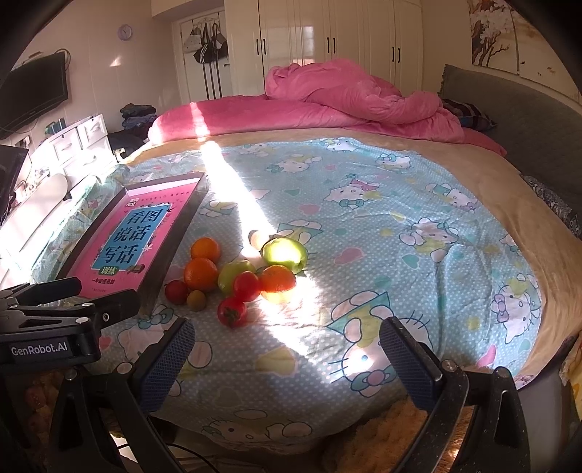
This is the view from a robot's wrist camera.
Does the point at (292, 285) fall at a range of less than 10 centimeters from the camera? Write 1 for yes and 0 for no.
0
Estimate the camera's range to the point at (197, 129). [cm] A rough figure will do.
Maybe 75 centimeters.
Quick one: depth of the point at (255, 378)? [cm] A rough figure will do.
It's roughly 18 centimeters from the lens.
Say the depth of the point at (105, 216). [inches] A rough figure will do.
Depth: 14 inches.
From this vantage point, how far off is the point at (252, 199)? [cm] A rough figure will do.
Around 38 centimeters.
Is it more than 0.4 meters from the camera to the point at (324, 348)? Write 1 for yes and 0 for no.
0
